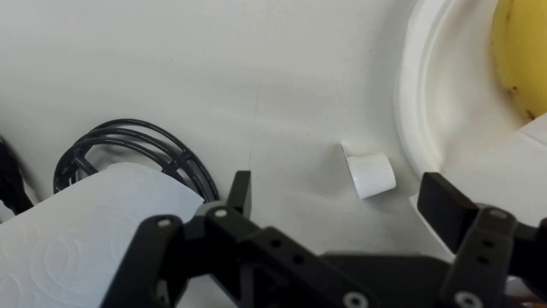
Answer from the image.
**Distance of the surface at x=272, y=251 from the lens?**
Roughly 87 mm.

**From the camera, how far is the coffee capsule near x=371, y=174?**
Roughly 221 mm.

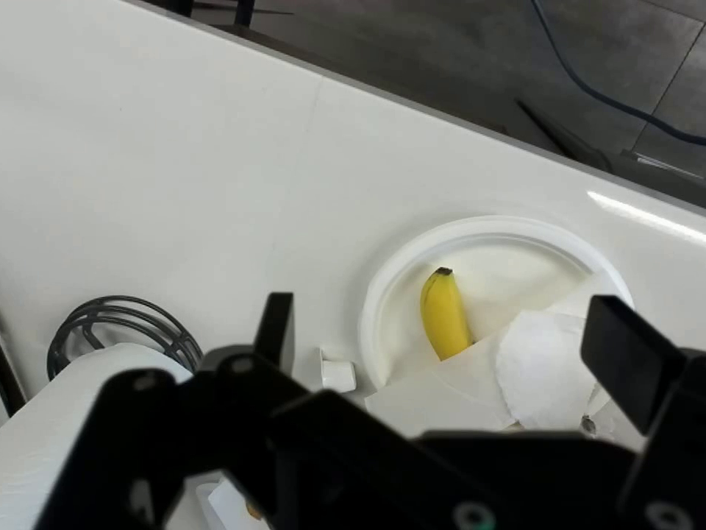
**Distance of the banana near x=444, y=315 from the lens?**
Roughly 448 mm.

**From the camera, how far is the white coffee capsule near x=339, y=375?**
Roughly 494 mm.

